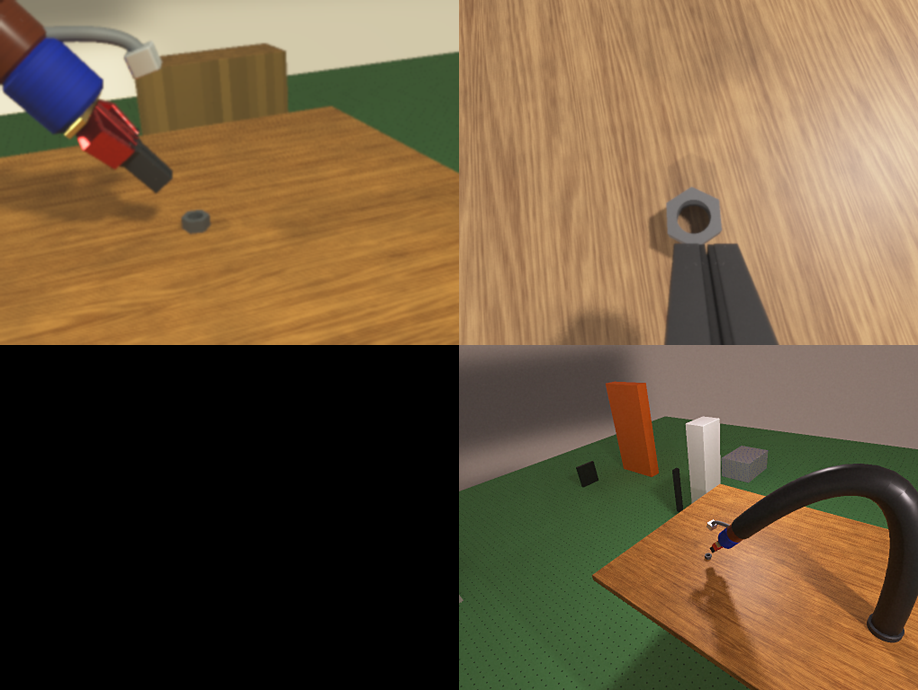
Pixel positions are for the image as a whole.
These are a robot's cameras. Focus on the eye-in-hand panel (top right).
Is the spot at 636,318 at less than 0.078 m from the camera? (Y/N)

N

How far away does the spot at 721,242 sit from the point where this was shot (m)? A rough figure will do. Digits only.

0.16

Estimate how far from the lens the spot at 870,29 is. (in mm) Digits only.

200

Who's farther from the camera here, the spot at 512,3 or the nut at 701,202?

spot at 512,3

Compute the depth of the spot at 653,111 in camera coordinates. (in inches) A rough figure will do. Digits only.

7

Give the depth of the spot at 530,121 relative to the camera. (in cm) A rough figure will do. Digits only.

18

